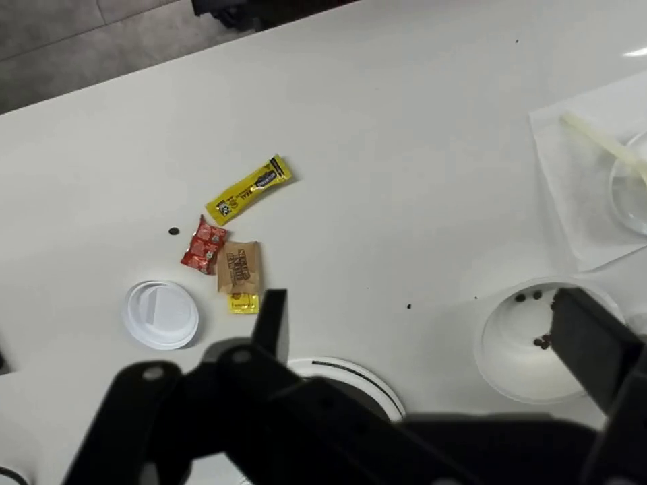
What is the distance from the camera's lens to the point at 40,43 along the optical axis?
1.46m

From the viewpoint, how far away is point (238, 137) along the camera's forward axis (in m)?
0.53

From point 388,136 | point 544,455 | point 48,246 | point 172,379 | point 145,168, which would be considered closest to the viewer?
point 544,455

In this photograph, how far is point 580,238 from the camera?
527mm

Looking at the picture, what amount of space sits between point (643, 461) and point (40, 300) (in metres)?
0.69

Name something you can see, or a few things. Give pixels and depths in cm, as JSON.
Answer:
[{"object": "bench", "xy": [394, 175], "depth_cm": 52.5}, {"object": "red sachet", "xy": [205, 246], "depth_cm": 56.6}, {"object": "long yellow sauce packet", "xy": [250, 191], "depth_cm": 53.7}, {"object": "white cup lid", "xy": [166, 315], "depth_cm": 60.9}]

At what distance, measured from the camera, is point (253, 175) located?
53.2cm

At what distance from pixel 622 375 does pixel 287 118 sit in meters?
0.44

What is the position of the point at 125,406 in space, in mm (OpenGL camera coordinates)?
(-39, -33, -98)

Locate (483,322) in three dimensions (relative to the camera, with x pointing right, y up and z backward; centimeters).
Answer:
(17.8, -9.0, -54.7)

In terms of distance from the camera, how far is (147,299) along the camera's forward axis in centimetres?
60.3

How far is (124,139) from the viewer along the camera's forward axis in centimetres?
54.4

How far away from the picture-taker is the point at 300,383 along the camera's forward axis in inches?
3.90

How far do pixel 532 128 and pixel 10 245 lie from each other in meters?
0.61

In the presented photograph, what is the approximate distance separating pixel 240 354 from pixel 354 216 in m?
0.43

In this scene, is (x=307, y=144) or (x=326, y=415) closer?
(x=326, y=415)

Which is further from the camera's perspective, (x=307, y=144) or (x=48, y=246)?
(x=48, y=246)

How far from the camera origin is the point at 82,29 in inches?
56.25
